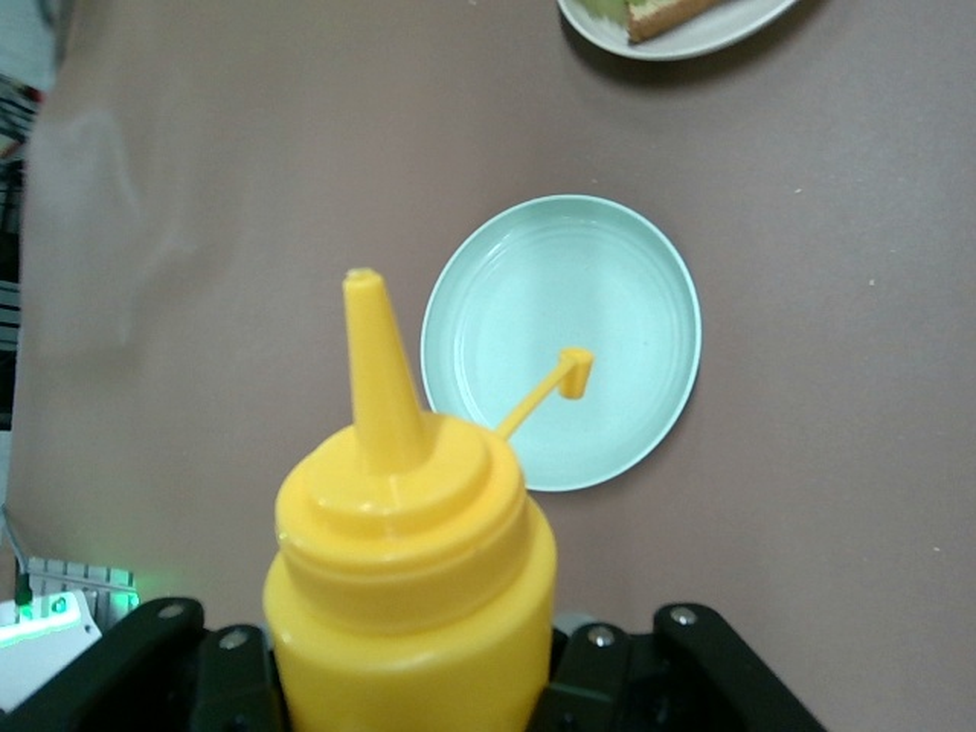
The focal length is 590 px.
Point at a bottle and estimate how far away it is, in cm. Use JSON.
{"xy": [404, 597], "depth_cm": 8.3}
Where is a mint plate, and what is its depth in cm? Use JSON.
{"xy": [610, 304], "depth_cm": 39.9}
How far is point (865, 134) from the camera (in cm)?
34.7
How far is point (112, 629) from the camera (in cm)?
9.9
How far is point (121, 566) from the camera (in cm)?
60.6
